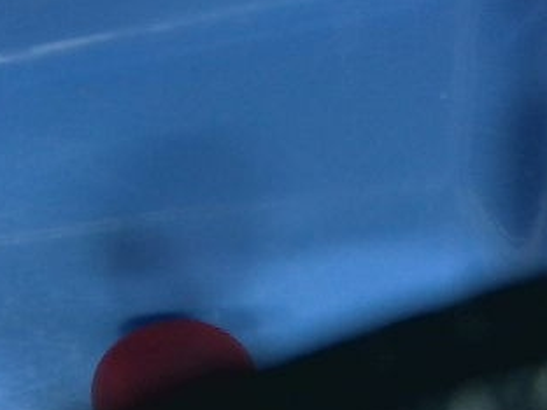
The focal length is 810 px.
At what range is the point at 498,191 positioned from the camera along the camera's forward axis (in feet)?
0.657

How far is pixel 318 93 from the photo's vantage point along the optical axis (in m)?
0.177

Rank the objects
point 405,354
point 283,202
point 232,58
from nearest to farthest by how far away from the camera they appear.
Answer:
point 405,354
point 232,58
point 283,202

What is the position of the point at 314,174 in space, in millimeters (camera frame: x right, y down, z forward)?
(9, -7, 188)

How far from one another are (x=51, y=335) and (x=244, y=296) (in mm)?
49

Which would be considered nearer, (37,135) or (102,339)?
(37,135)

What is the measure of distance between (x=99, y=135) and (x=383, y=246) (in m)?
0.076

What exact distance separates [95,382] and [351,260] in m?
0.070

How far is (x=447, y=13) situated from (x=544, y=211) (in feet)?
0.202

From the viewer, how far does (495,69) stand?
0.595 ft

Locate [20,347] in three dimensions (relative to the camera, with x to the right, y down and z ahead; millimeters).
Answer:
(-63, 36, 201)

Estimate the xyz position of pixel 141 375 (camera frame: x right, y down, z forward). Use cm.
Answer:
(-3.1, 4.0, 18.8)

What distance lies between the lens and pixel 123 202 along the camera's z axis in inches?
7.21

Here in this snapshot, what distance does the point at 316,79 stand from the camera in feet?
0.574

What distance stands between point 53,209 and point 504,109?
0.104m

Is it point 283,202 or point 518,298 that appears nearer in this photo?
point 518,298

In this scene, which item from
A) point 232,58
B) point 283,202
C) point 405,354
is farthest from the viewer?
point 283,202

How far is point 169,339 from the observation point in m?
0.195

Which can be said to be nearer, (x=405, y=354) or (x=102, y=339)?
(x=405, y=354)

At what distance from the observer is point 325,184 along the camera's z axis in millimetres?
190

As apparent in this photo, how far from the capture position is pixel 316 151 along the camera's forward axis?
0.607 feet

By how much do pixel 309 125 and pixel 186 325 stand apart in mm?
58

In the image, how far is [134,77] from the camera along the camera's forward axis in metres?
0.167
